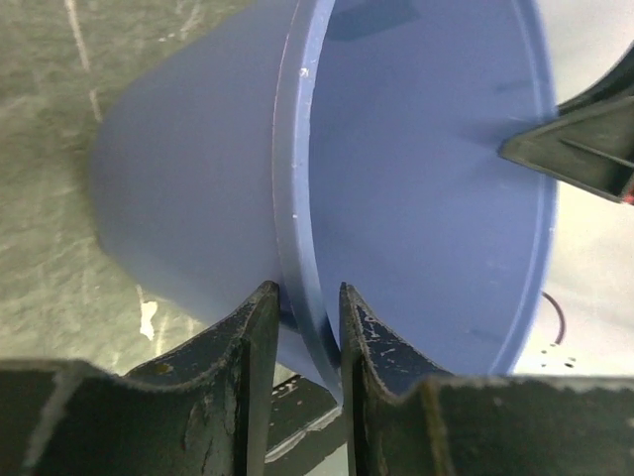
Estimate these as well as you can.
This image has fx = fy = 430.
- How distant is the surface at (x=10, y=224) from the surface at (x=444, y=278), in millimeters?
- 314 millimeters.
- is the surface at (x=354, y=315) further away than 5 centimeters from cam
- Yes.
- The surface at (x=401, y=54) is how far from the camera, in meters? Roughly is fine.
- 0.28 meters.
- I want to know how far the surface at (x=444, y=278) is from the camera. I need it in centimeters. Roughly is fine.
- 30 centimeters.
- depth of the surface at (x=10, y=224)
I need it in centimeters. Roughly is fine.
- 31 centimeters.
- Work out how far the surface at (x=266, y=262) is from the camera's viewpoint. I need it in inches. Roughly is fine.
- 6 inches.
